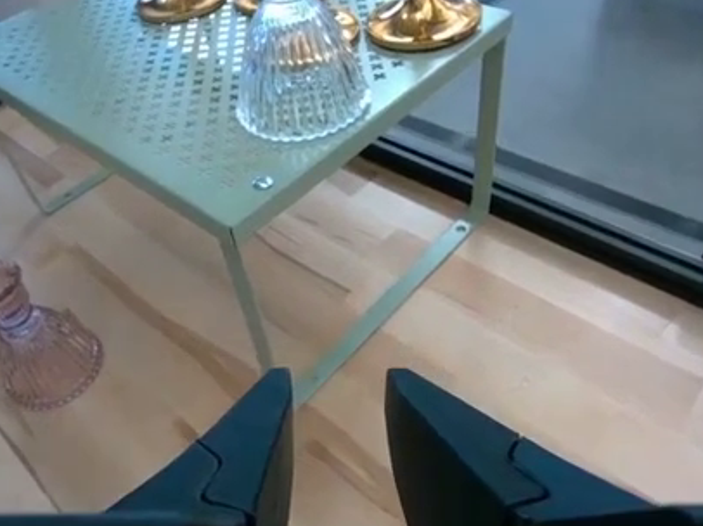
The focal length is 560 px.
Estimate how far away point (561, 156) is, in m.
1.780
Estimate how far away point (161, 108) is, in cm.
30.9
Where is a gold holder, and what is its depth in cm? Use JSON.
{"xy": [425, 21], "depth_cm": 31.0}
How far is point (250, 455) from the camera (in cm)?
7.0
